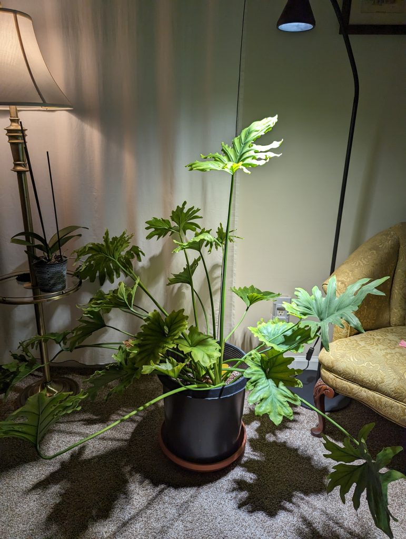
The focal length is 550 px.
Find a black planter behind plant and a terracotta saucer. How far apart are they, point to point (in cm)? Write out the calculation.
Black planter behind plant: at (205, 419), depth ~ 190.7 cm
Terracotta saucer: at (209, 465), depth ~ 197.1 cm
Gap in the image plane ~ 18.3 cm
Depth gap = 197.1 - 190.7 = 6.4 cm
Distance = sqrt(gap in the image plane**2 + depth gap**2) = sqrt(18.3**2 + 6.4**2) = 19.4 cm
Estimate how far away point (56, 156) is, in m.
2.297
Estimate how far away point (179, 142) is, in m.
2.269
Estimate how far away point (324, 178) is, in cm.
239.0
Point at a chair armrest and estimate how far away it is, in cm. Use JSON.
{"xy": [371, 268], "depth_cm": 218.1}
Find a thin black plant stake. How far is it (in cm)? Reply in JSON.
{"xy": [32, 181], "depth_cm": 200.0}
